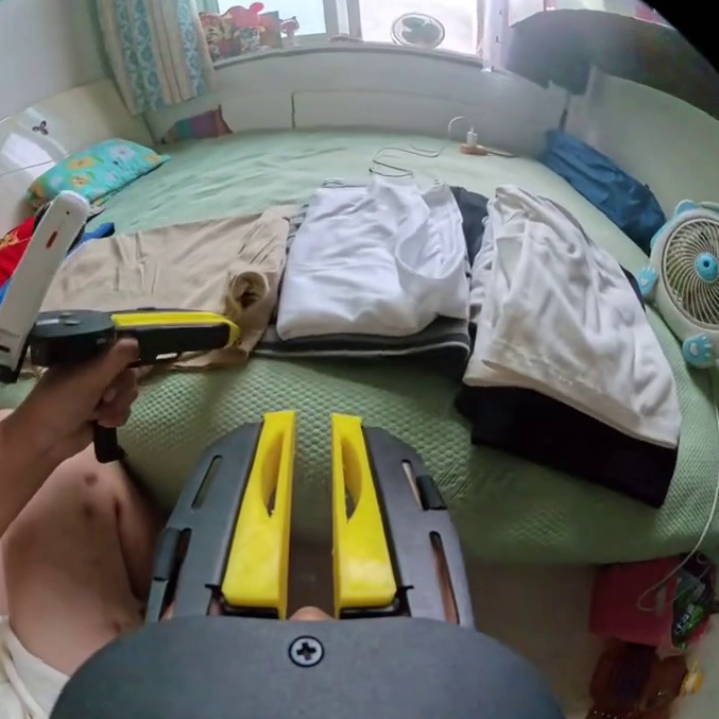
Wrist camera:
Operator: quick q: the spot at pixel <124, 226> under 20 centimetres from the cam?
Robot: No.
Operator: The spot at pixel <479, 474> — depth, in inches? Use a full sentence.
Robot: The distance from the camera to the spot at pixel <479, 474> is 8.7 inches.
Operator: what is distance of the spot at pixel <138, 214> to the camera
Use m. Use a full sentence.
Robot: The distance between the lens and the spot at pixel <138, 214> is 0.568 metres.
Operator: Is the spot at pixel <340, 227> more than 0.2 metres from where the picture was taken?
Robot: Yes.
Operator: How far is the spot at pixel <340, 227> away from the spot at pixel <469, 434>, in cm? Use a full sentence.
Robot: A straight line from the spot at pixel <340, 227> to the spot at pixel <469, 434> would be 26.9 centimetres long.
